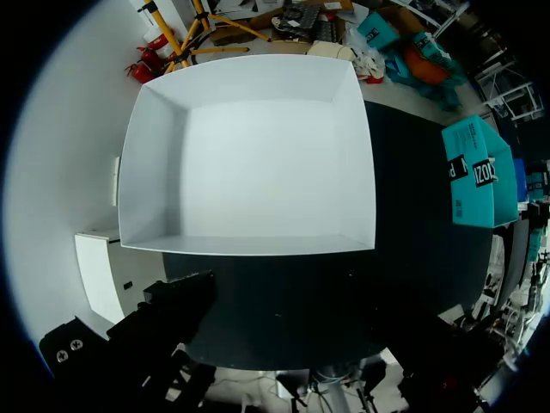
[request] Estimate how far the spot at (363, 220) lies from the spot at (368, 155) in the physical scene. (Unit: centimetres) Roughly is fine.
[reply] Approx. 9cm
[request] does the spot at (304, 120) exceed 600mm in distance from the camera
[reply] No
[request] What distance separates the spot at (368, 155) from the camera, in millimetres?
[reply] Approx. 209mm
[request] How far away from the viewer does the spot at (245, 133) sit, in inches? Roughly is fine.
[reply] Approx. 13in
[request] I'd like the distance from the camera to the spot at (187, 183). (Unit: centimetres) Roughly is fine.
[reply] Approx. 34cm
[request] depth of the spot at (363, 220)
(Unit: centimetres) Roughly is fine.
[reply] Approx. 23cm
